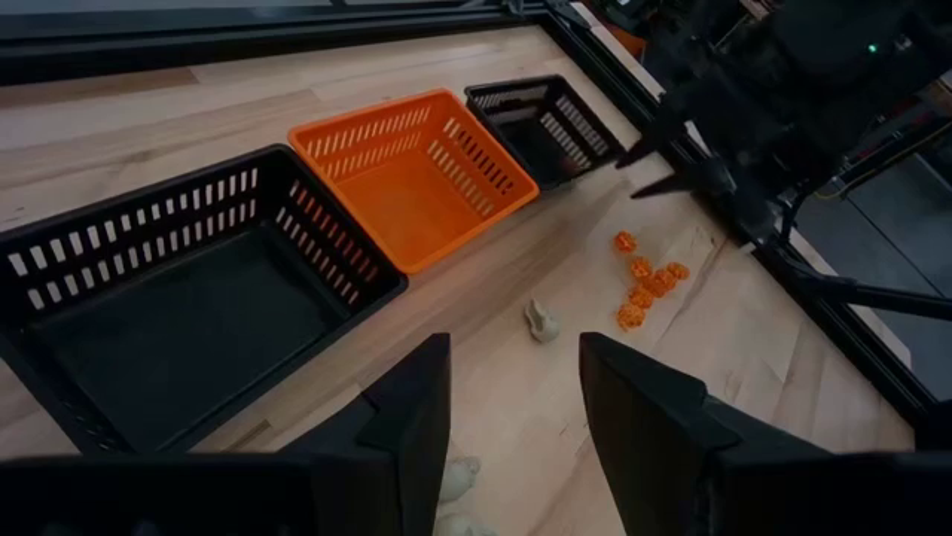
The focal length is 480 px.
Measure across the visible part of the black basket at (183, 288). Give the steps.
Actual size ≈ 15.7 cm
Edge pixels: (30, 388), (316, 179)
Size in the image = √((316 − 30)² + (388 − 179)²) = 354 px
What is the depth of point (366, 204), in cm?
35.5
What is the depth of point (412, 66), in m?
0.478
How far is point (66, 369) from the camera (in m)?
0.218
